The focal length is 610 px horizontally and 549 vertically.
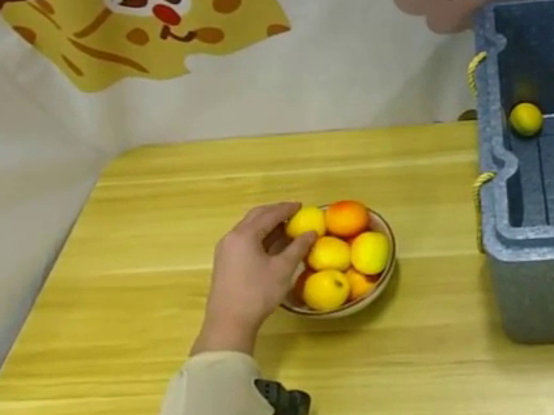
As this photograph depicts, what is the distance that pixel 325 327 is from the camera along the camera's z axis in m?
0.643

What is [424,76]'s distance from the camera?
2.184 ft

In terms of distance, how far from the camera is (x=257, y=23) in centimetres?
62.7

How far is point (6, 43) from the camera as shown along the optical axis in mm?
665

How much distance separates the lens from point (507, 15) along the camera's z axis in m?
0.549

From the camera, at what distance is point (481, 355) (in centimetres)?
56.6

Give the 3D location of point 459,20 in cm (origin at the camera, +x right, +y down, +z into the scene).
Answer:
(17.3, -20.4, 57.3)

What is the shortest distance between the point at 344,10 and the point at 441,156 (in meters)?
0.243

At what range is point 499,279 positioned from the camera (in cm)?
43.8

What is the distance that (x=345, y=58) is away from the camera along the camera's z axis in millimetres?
649

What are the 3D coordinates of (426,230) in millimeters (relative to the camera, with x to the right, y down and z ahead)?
(159, 32, 670)

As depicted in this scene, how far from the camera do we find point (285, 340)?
652 millimetres

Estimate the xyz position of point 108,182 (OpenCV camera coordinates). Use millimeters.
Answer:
(-199, -40, 866)
